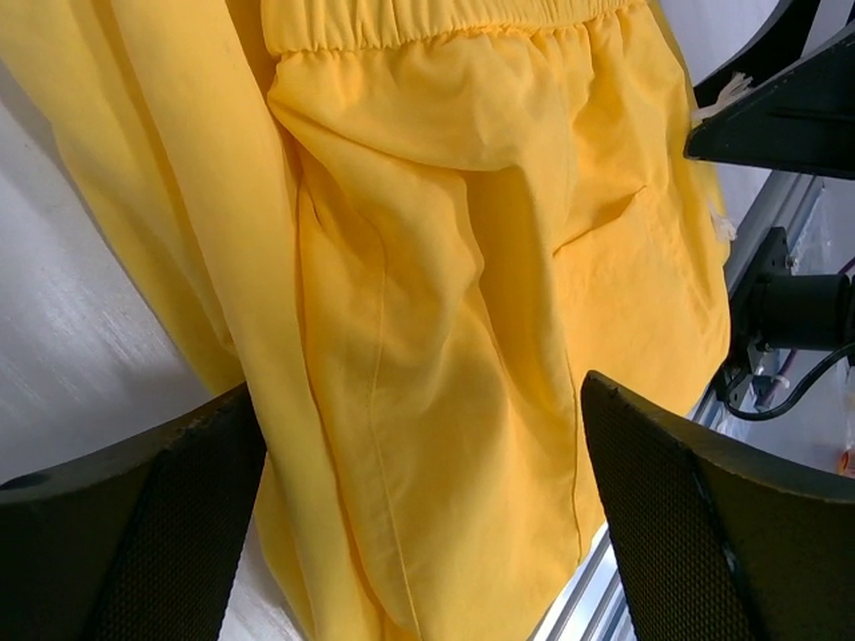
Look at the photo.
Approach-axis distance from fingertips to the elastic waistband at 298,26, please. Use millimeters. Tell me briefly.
Close to 45 mm.
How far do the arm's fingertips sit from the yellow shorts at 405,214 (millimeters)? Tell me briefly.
Roughly 47 mm.
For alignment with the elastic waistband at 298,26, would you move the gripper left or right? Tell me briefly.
Looks like left.
